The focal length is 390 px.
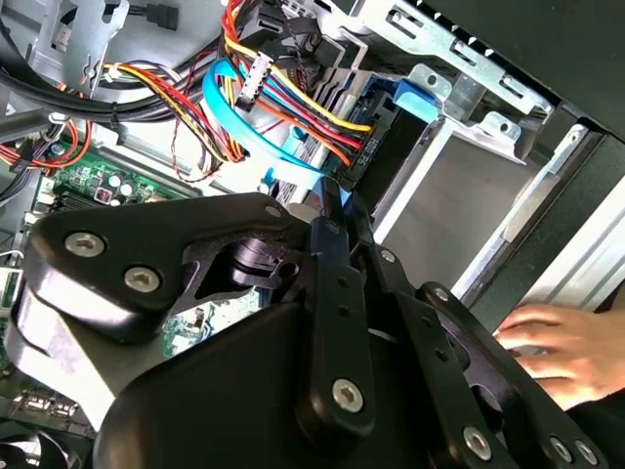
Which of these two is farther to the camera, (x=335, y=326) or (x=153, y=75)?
(x=153, y=75)

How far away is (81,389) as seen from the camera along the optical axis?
0.221 ft

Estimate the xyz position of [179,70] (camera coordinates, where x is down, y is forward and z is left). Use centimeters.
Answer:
(-11.2, 26.6, 9.2)

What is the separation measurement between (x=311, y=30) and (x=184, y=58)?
0.336 feet

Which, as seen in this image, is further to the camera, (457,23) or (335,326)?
(457,23)

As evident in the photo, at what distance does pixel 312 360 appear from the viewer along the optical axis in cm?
6.9

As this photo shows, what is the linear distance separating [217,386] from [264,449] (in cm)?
1.3

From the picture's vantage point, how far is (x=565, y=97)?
0.436 feet

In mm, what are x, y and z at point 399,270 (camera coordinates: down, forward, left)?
(12, 123, -28)

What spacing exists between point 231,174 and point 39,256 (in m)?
0.237

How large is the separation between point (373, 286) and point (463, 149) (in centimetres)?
16.9

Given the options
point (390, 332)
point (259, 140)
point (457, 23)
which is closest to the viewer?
point (390, 332)

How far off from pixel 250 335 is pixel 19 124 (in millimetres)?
225

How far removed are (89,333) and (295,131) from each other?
6.48 inches

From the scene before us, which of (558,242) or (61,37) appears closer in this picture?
(558,242)

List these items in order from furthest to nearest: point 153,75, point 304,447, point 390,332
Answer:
1. point 153,75
2. point 390,332
3. point 304,447

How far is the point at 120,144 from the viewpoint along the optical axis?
0.282 meters

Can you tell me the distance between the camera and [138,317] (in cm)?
6.6

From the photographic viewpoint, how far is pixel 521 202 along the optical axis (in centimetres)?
15.4

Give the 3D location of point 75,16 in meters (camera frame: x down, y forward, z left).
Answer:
(-0.116, 0.204, 0.126)

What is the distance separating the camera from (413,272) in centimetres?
24.8

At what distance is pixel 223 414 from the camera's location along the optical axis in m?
0.060

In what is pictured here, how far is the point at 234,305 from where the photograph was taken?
334mm
